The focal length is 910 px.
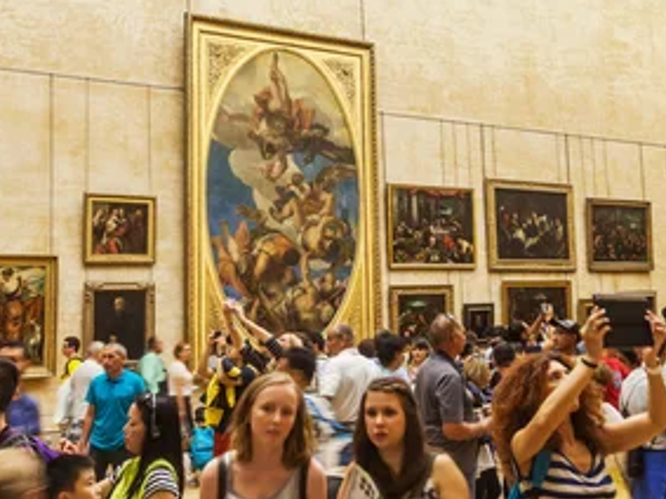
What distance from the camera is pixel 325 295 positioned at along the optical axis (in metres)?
15.7

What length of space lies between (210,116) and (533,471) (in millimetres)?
12251

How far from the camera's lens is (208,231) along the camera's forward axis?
1463cm

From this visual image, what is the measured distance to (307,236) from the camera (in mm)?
15642

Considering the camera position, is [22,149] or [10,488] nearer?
[10,488]

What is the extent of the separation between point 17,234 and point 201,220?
279 cm

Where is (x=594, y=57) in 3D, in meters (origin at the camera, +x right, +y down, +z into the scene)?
(5.88, -4.32, 20.01)

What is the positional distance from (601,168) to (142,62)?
10410 mm

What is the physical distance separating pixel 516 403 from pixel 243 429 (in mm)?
1009

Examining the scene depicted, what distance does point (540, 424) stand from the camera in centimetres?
314

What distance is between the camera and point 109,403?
7900mm

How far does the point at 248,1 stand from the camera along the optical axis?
15679 millimetres

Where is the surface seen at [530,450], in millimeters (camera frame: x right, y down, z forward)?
(688, 696, 3173)

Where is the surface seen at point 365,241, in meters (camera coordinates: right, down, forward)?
(0.59, -0.16, 16.18)

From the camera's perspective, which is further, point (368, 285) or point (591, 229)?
point (591, 229)

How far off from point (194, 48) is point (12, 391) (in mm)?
11325

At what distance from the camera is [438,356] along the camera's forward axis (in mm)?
6232

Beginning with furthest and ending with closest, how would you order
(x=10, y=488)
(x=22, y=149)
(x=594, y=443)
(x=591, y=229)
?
(x=591, y=229) > (x=22, y=149) > (x=594, y=443) > (x=10, y=488)

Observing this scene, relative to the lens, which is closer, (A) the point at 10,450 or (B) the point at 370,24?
(A) the point at 10,450

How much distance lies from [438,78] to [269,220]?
4.93 metres

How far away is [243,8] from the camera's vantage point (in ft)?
51.3

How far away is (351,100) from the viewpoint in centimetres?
1641

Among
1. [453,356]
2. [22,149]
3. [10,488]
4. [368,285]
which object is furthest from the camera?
[368,285]
